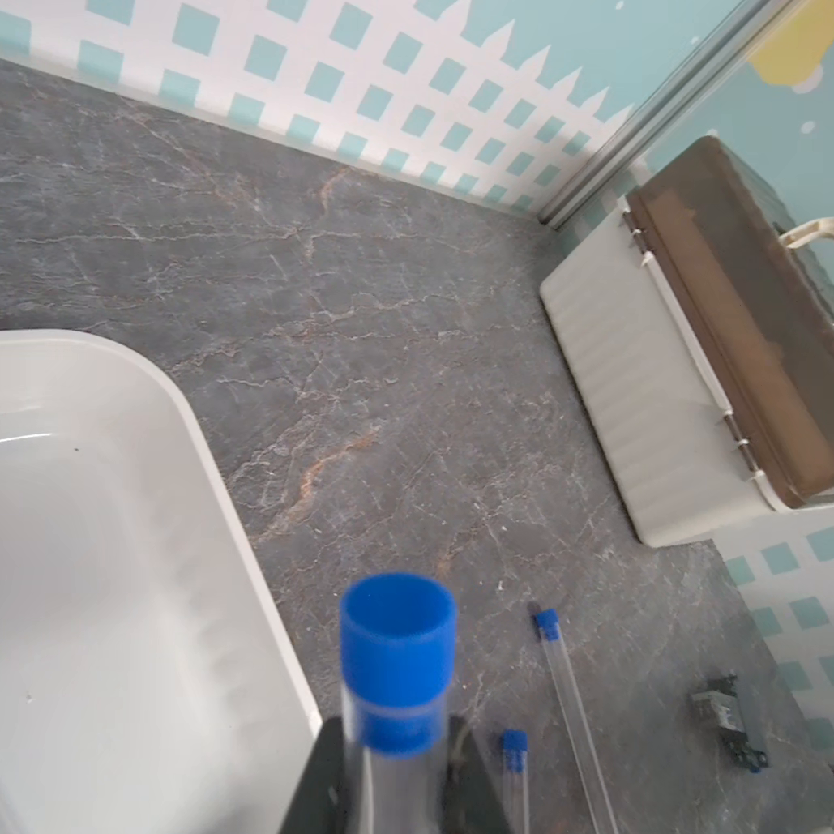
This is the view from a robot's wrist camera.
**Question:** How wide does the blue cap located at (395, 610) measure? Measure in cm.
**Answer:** Something like 1.4 centimetres.

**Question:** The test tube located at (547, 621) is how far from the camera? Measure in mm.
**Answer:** Roughly 400 millimetres from the viewpoint.

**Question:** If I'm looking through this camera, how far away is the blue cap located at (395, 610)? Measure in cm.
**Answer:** I'd say 6.8 centimetres.

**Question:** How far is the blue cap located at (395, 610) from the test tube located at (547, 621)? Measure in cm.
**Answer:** approx 36.6 centimetres

